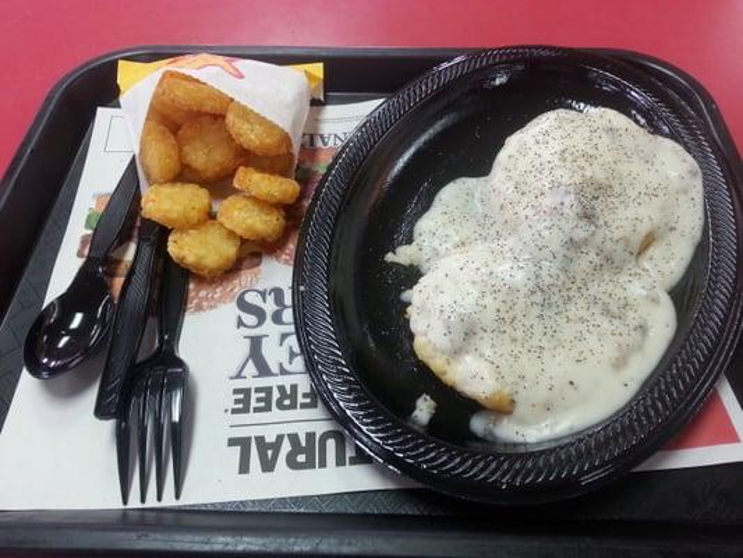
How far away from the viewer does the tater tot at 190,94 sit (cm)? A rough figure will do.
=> 58 cm
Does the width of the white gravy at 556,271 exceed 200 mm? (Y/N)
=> N
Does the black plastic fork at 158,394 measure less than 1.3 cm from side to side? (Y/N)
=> N
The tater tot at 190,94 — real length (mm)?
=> 43 mm
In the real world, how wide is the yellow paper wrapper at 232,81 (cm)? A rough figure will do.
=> 12 cm
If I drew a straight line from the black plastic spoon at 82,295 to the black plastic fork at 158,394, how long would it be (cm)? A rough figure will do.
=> 8 cm
